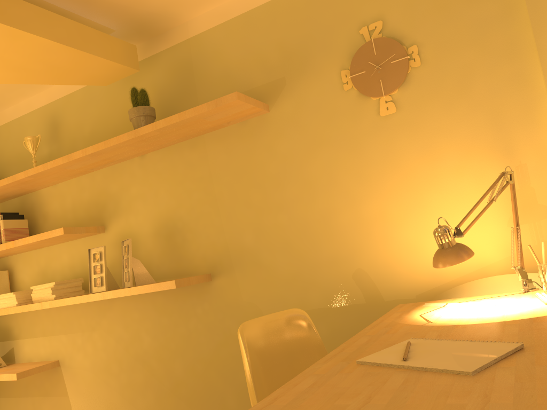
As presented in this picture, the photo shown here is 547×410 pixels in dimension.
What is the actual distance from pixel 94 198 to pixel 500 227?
234 cm

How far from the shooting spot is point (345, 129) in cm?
223

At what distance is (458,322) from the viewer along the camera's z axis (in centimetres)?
141

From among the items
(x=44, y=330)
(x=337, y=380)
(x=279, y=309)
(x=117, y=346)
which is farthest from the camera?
(x=44, y=330)

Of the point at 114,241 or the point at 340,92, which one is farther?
the point at 114,241

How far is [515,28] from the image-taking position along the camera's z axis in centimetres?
190

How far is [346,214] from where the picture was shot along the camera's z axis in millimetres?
2221

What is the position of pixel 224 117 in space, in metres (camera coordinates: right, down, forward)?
(-0.25, -0.44, 2.38)

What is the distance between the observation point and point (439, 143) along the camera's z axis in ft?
6.66

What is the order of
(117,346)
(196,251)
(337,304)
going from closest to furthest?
(337,304) → (196,251) → (117,346)

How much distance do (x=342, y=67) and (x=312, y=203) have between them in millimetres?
659

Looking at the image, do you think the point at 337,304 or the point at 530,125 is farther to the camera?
the point at 337,304

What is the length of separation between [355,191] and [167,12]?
4.64ft

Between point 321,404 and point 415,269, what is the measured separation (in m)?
1.31

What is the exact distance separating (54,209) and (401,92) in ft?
7.80

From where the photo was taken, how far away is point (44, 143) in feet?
10.7

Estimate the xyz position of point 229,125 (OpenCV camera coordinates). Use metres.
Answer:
(-0.24, -0.43, 2.54)

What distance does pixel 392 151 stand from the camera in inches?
83.6

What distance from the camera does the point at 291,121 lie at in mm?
2364

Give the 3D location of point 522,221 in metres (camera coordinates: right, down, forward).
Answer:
(0.98, 0.06, 1.88)

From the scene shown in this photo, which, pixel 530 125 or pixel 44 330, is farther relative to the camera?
pixel 44 330

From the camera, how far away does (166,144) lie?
2.70 metres

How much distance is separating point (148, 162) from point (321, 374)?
2.02 metres
